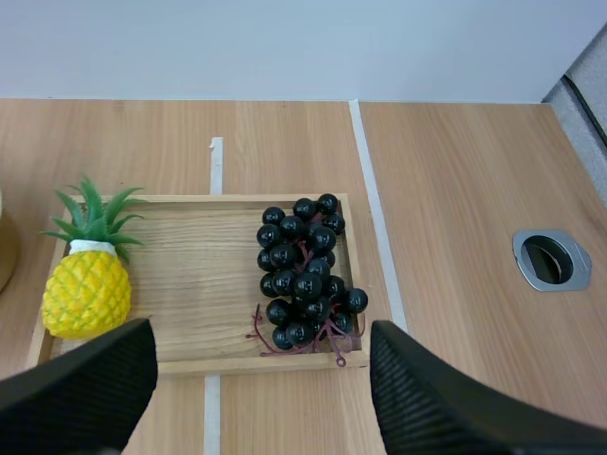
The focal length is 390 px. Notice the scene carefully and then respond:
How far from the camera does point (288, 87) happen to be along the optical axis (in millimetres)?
450

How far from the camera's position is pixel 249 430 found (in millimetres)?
295

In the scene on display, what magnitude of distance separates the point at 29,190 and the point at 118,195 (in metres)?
0.127

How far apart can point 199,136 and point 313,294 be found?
24.3cm

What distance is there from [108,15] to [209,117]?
0.132 meters

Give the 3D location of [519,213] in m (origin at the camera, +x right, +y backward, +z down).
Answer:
(0.235, -0.415, -0.015)

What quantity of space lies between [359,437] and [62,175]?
0.371m

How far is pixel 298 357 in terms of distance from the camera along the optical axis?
30.1 centimetres

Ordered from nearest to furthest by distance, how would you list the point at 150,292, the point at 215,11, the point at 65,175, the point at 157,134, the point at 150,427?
1. the point at 150,427
2. the point at 150,292
3. the point at 215,11
4. the point at 65,175
5. the point at 157,134

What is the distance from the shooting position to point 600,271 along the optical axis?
0.390 metres

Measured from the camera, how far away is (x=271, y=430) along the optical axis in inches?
11.68

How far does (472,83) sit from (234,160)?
30.2cm

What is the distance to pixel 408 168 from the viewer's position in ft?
1.415

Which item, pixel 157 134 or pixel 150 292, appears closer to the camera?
pixel 150 292

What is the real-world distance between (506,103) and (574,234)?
192mm

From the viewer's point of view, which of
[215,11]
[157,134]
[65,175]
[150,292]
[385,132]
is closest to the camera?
[150,292]

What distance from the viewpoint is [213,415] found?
298 mm

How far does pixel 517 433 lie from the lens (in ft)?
0.179

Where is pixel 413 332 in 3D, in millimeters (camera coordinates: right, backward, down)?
(98, -343, 94)

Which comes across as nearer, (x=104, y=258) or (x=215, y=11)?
(x=104, y=258)

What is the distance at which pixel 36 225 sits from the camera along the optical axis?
1.189ft

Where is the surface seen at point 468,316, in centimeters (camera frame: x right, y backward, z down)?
(15.3, -35.4, 8.2)

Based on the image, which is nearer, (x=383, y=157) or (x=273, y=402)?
(x=273, y=402)
